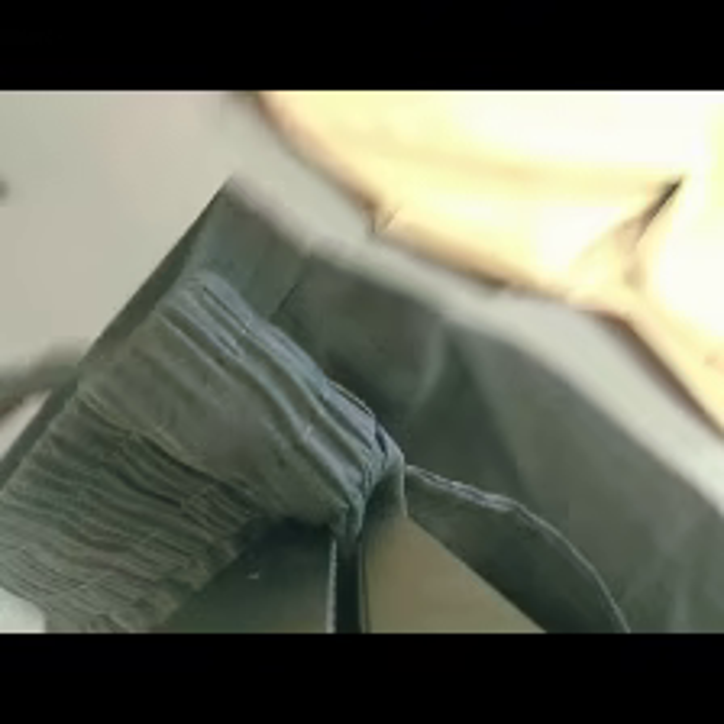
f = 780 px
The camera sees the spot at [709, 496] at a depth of 0.440 meters.
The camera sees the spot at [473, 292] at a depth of 0.410 meters.
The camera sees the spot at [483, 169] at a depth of 0.363 meters.
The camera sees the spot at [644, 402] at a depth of 0.435 meters.
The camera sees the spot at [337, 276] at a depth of 0.389 meters.
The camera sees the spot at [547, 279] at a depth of 0.381 meters.
